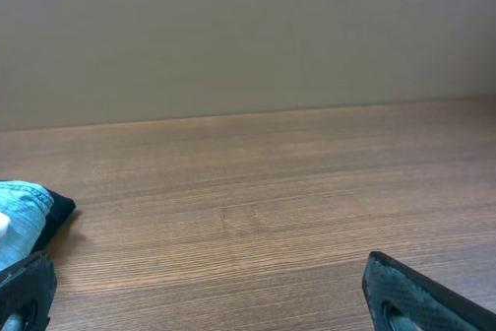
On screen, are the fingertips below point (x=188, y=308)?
no
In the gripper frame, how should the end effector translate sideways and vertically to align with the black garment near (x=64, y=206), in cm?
16.4 cm left, 13.5 cm down
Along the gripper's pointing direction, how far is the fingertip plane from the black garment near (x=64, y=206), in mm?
220 mm
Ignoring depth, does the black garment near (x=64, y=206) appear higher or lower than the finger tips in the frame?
higher
